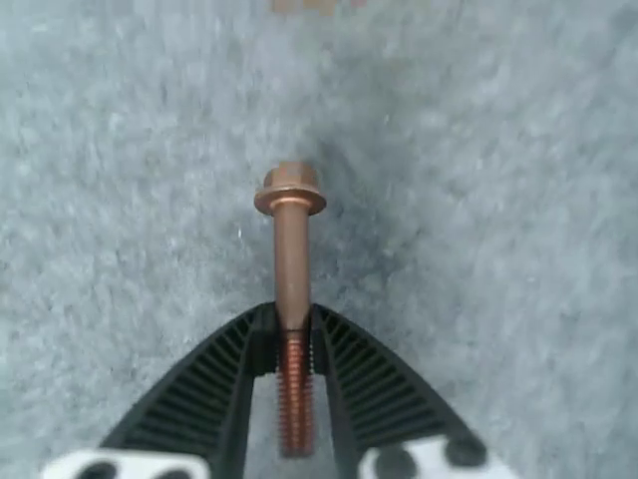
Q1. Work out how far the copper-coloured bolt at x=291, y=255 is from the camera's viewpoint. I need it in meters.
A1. 0.12 m

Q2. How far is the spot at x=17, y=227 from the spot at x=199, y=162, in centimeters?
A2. 7 cm

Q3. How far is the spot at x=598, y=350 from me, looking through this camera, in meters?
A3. 0.20 m

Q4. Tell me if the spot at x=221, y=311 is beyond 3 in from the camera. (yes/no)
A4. yes

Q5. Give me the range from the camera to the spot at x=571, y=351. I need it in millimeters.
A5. 199 mm

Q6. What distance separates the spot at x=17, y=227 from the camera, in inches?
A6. 7 in

